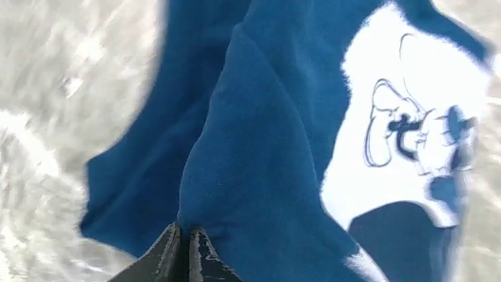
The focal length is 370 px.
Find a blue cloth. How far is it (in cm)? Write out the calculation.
Location: (353, 71)
Opposite edges: (158, 73), (465, 169)
Size in pixels = sqrt((465 - 158)^2 + (169 - 73)^2) = 322 px
Real size: about 23.1 cm
Distance from the camera = focal length * real size / size in pixels = 370 * 23.1 / 322 = 26.5 cm
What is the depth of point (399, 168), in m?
0.26
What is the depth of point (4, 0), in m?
0.23
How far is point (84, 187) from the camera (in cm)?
23.4
